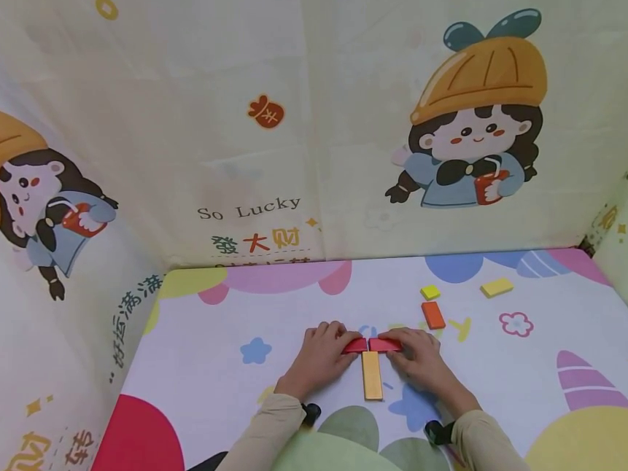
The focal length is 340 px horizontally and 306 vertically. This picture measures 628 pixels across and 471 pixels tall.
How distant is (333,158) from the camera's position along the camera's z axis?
0.630 metres

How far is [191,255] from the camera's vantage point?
0.815m

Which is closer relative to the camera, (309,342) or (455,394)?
(455,394)

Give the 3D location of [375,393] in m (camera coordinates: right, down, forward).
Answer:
(0.106, 0.303, 0.579)

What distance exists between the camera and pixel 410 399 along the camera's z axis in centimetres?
57.8

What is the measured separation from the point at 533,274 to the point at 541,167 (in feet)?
0.860

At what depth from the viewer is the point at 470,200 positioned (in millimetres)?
683

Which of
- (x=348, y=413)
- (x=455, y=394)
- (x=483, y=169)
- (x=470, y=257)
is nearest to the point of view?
(x=455, y=394)

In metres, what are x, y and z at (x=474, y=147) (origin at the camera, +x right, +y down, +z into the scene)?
(0.288, -0.177, 0.600)

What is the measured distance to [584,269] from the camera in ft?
2.364

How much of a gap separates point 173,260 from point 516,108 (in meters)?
0.804

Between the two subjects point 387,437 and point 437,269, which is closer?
point 387,437

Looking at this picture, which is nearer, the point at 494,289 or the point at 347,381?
the point at 347,381

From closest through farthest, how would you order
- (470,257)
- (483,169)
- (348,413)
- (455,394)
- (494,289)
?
(455,394)
(348,413)
(483,169)
(494,289)
(470,257)

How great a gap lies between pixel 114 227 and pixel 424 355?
2.259 feet

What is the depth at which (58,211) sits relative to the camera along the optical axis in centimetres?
65.7

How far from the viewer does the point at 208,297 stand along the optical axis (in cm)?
76.2

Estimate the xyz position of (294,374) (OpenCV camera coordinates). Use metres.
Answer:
(-0.032, 0.255, 0.557)

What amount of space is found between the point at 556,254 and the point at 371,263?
42.4cm

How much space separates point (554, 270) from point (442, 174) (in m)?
0.363

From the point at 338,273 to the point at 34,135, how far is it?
2.083 ft

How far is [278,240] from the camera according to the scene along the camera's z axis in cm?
77.4

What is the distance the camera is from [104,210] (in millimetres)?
709
